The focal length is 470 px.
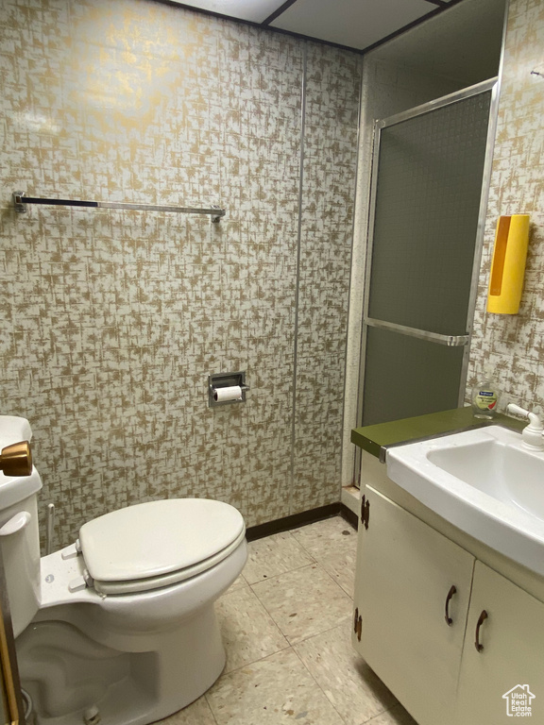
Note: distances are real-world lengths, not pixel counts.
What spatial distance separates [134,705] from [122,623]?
1.20ft

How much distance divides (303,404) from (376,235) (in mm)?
804

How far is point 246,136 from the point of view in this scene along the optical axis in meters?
1.78

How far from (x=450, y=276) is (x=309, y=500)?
3.97 ft

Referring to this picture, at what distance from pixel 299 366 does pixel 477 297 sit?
792 mm

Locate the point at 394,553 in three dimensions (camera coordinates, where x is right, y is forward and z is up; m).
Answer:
(0.32, 1.25, -0.50)

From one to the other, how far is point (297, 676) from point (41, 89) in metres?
1.98

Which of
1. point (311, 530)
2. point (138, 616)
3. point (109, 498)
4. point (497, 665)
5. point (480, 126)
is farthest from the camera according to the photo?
point (311, 530)

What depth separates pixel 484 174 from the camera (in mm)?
1496

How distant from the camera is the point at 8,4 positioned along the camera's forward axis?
137 cm

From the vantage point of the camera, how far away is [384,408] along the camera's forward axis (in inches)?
82.0

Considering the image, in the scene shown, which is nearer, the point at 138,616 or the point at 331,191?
the point at 138,616

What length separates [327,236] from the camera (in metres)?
2.03

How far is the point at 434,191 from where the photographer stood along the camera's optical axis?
1741mm

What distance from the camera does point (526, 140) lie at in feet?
4.43

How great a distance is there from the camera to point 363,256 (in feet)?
6.91

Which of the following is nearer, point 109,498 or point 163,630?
point 163,630

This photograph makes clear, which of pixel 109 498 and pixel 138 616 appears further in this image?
pixel 109 498

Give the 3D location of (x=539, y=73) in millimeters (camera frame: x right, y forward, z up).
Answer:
(732, 1296, 791)

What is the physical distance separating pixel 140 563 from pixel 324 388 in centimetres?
117

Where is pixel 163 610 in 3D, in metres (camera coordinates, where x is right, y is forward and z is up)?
(-0.27, 1.20, -0.63)

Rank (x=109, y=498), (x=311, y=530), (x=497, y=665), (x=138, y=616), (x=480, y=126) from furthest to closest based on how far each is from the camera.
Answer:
(x=311, y=530), (x=109, y=498), (x=480, y=126), (x=138, y=616), (x=497, y=665)

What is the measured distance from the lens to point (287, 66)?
5.90 ft
